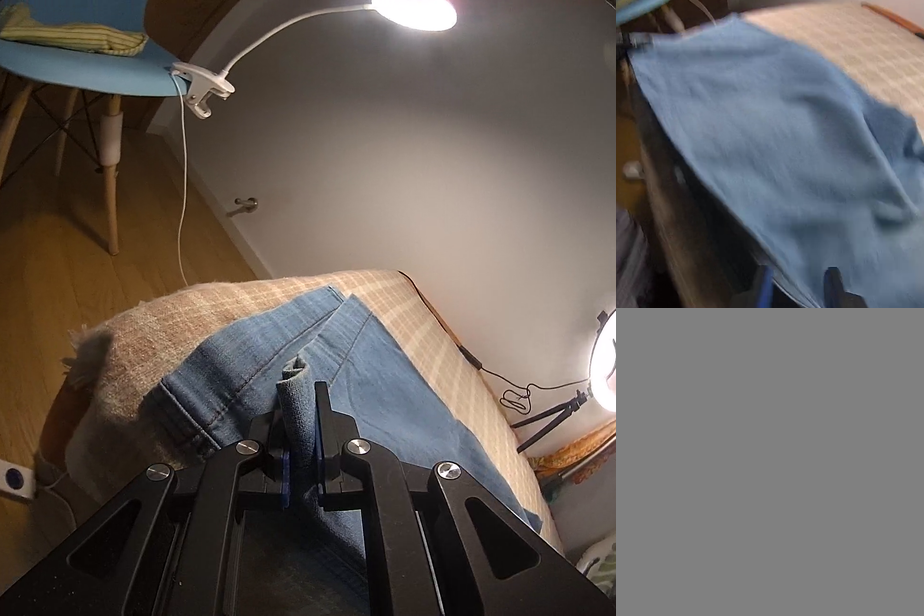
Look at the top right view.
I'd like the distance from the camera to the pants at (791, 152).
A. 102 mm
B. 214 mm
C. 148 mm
B
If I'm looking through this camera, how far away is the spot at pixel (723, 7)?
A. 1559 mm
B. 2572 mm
A
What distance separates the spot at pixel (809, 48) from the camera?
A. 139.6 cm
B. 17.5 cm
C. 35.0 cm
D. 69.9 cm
C
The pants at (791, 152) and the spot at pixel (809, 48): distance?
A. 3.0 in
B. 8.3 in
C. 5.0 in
B
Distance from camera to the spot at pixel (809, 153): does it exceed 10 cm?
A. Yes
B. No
A
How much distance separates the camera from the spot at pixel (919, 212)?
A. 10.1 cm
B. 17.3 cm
B
